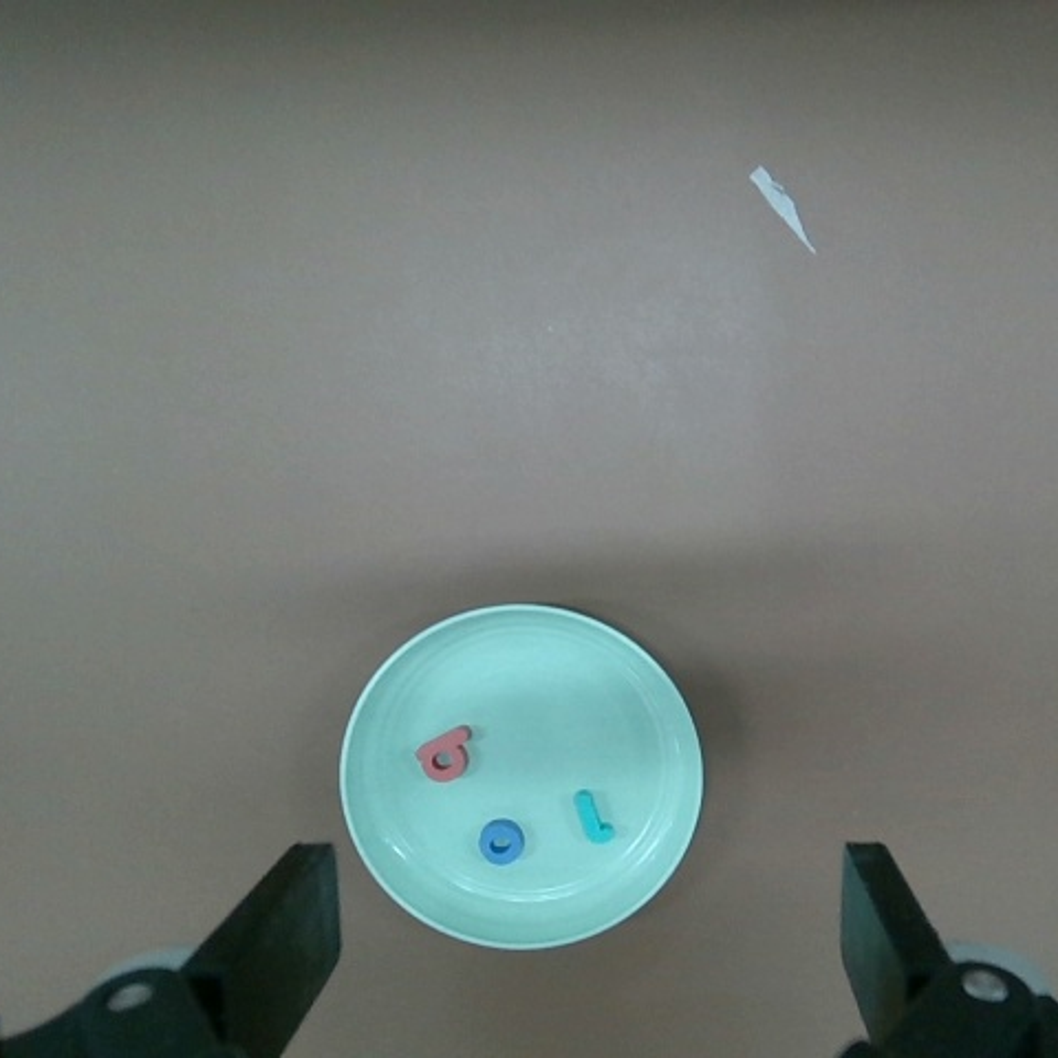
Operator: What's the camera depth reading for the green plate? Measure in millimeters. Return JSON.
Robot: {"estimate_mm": 486}
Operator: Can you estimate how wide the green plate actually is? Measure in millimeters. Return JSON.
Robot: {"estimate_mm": 196}
